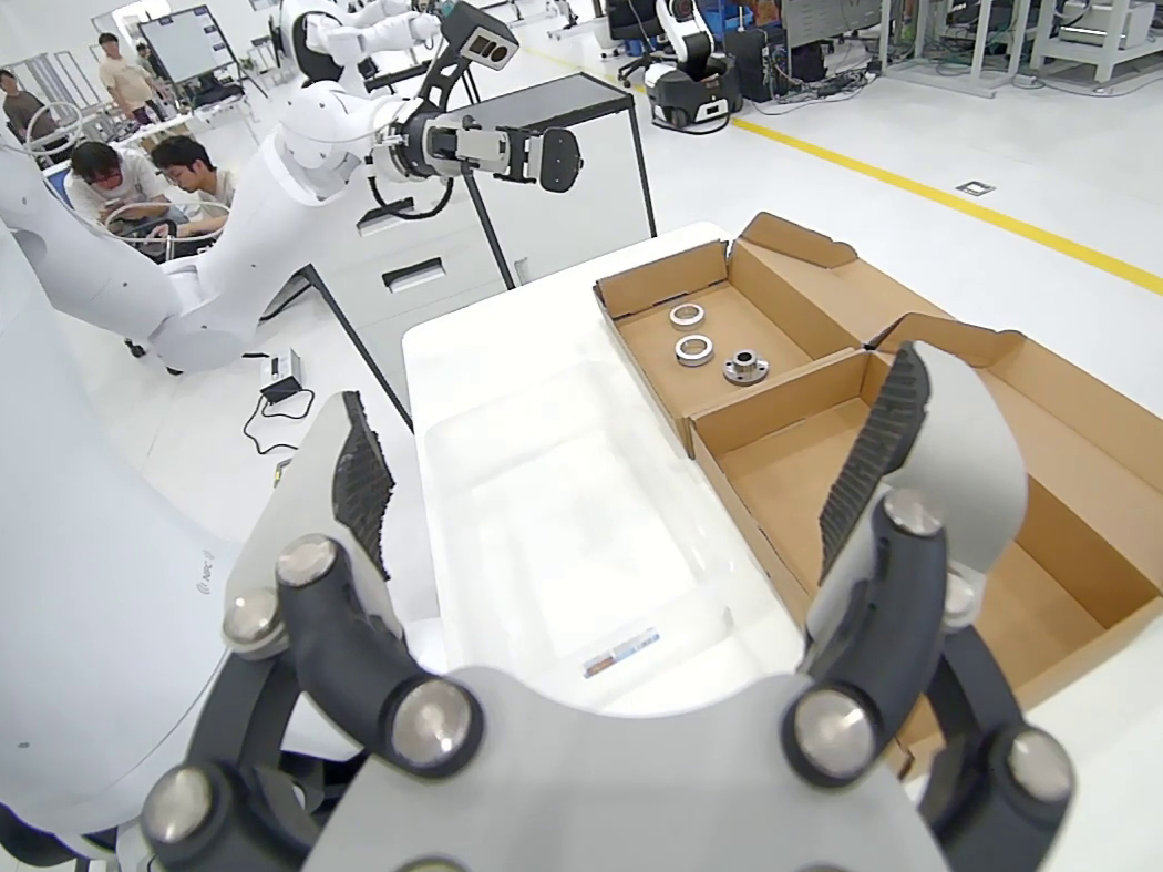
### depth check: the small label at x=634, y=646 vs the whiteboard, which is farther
the whiteboard

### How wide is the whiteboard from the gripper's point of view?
0.50 meters

